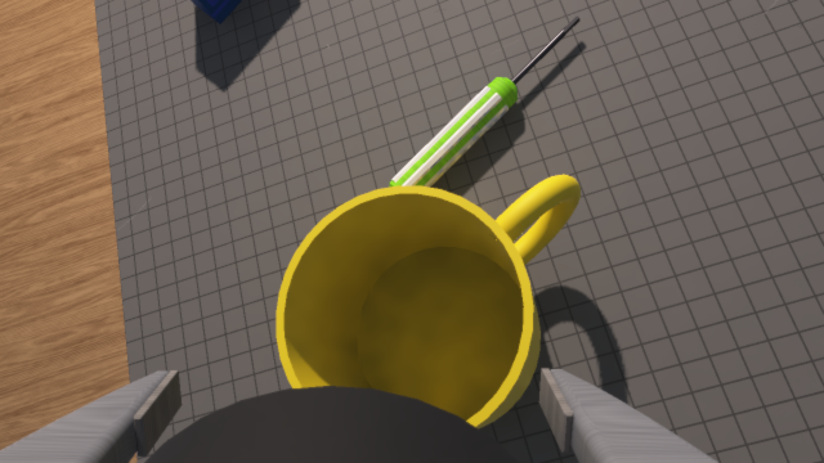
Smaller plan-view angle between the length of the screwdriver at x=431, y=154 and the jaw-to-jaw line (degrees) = 43
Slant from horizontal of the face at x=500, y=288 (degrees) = 0
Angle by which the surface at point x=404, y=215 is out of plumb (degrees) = 0
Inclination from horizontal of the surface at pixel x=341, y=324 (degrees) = 90
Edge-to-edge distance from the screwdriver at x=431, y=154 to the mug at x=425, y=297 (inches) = 0.8
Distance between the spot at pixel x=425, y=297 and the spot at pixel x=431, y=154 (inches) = 2.6
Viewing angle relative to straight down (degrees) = 21
